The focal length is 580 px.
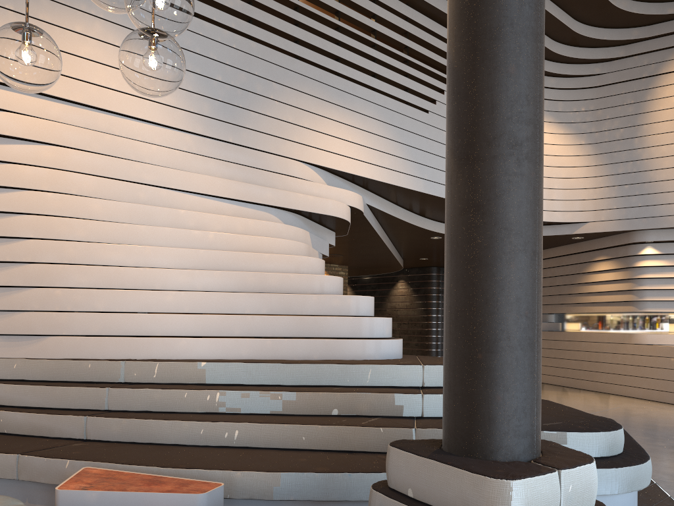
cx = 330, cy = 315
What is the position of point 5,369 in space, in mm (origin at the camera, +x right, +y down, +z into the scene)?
(-2431, 400, 4346)

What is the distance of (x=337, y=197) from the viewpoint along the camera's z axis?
252 inches

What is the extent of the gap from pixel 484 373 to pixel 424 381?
212 centimetres

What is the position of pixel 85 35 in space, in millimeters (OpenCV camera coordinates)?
(-1921, -2198, 4550)

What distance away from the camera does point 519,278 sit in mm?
2131

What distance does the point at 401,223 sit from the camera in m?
8.69

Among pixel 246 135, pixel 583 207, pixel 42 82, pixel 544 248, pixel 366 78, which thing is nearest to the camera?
pixel 42 82

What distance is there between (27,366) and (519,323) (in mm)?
3695

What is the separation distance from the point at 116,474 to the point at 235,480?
2.12 ft

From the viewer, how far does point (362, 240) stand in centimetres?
936

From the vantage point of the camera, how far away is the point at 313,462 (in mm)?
3472

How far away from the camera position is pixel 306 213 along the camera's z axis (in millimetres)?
6091

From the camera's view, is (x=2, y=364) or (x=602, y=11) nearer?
(x=2, y=364)

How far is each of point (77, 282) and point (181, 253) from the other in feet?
2.70

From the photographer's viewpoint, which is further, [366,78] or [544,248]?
[544,248]

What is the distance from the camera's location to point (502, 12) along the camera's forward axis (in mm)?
2138

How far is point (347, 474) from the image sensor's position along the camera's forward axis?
10.7 feet

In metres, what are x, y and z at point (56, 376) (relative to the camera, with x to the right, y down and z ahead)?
(-2.03, 0.45, 4.30)

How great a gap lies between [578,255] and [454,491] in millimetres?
9699

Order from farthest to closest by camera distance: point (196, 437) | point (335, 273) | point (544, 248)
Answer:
point (335, 273) > point (544, 248) > point (196, 437)

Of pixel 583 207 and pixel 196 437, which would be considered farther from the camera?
pixel 583 207

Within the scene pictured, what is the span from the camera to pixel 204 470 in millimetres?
3290

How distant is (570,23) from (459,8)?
25.1ft
